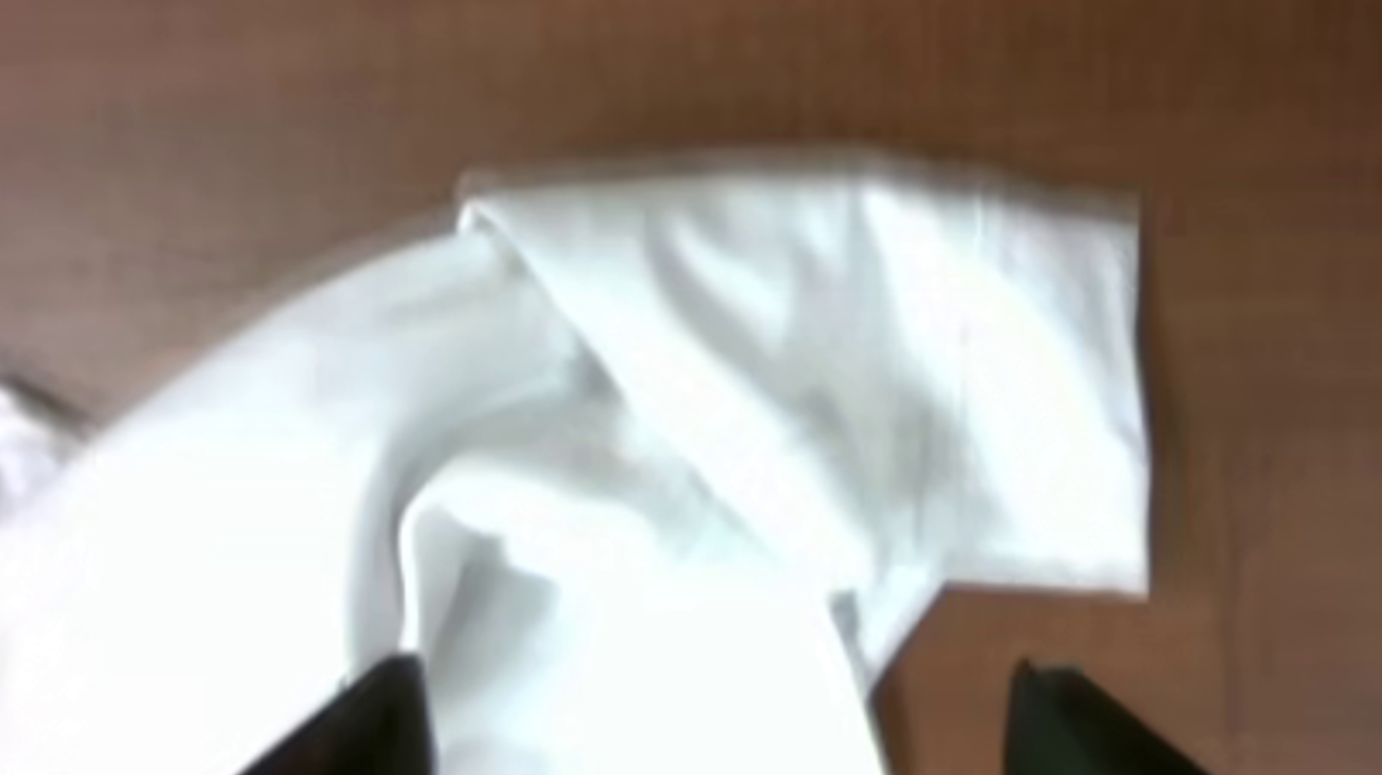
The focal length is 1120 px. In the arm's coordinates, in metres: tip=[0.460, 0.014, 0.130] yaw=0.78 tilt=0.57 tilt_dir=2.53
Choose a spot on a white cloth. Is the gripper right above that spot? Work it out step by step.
White cloth: at (612, 457)
Spot straight below the gripper: (822, 554)
Gap right in the picture: about -0.045 m
Gap up in the picture: about 0.020 m
Picture right, in the arm's axes = (cos(yaw), sin(yaw)) = (cos(0.78), sin(0.78)) = (0.711, 0.703)
Picture up, in the arm's axes = (-sin(yaw), cos(yaw)) = (-0.703, 0.711)
Move = gap right * picture right + gap up * picture up = -0.045 * (0.711, 0.703) + 0.020 * (-0.703, 0.711) = (-0.046, -0.017) m
Goal = tip + move = (0.460, 0.014) + (-0.046, -0.017) = (0.414, -0.003) m
Distance to move = sqrt((-0.046)^2 + (-0.017)^2) = 0.049 m
Lined up (within 0.02 m)? 0.049 >= 0.02, so no
